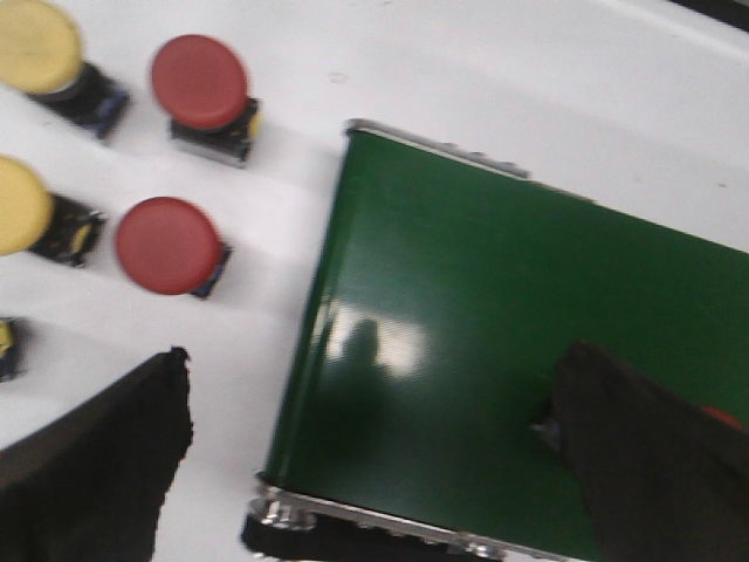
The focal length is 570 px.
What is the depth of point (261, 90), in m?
0.31
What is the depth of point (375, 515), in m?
0.22
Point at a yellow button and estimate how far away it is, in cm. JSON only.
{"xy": [27, 204], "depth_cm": 21.1}
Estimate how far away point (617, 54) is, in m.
0.34
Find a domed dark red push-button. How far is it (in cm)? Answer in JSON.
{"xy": [172, 252], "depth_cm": 21.8}
